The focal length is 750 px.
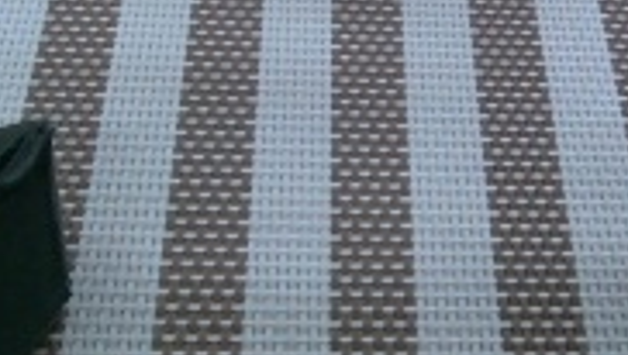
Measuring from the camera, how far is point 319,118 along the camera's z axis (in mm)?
112

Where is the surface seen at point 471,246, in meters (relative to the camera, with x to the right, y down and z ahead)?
(0.022, 0.009, 0.104)

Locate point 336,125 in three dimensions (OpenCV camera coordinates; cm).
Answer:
(0.3, -0.8, 11.2)

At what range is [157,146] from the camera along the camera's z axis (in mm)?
110

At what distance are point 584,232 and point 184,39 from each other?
0.219 feet

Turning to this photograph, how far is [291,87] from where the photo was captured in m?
0.114

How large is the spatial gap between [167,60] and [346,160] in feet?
0.105

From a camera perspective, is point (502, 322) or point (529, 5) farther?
point (529, 5)

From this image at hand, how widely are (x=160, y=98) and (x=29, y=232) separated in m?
0.040

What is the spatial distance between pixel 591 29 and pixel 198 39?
0.064 metres

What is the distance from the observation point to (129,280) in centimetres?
10.2

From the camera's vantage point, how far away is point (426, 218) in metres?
0.106

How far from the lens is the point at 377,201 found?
0.107 m

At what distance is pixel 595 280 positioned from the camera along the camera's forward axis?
4.04 inches

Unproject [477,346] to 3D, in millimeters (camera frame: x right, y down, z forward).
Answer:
(22, 22, 99)

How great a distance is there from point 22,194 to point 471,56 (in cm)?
7.0

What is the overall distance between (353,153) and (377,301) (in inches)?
0.87

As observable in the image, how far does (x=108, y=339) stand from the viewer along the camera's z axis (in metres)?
0.099

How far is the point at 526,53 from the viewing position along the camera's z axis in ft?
0.385
